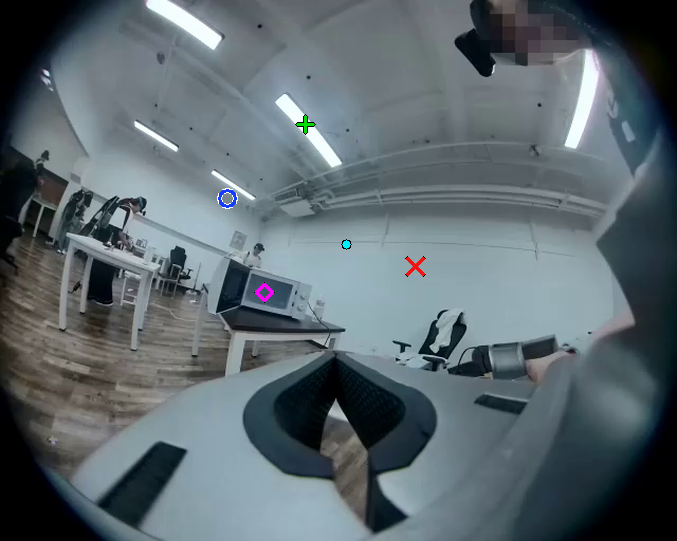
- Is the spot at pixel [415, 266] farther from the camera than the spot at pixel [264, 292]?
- Yes.
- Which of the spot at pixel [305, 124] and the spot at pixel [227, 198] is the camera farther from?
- The spot at pixel [227, 198].
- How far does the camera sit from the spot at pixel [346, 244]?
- 3.16 m.
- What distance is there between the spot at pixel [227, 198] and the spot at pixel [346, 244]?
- 3.87 m.
